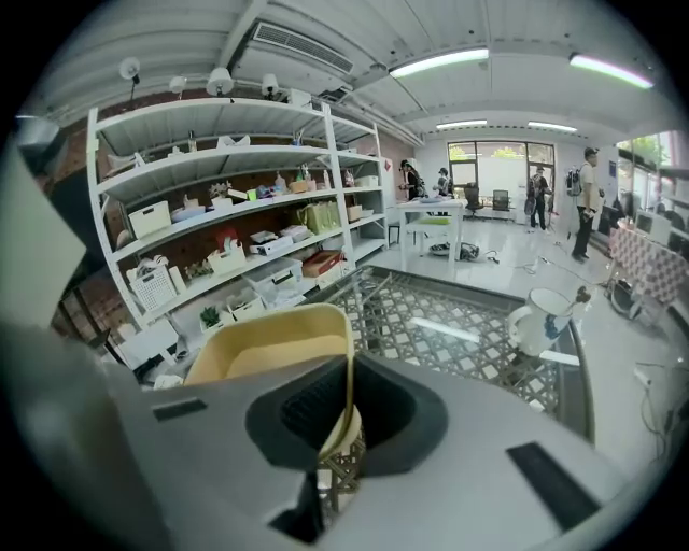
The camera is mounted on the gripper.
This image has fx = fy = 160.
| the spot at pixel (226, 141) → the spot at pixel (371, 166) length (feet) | 6.9 |
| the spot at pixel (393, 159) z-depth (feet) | 12.4 |
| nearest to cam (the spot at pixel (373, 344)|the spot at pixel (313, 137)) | spot at pixel (373, 344) |
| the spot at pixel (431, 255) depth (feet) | 7.3 |
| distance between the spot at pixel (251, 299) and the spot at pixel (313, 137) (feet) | 7.4 |
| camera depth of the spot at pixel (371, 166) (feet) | 7.6 |
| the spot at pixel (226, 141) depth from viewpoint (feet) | 2.7 |
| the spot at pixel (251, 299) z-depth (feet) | 4.4 |
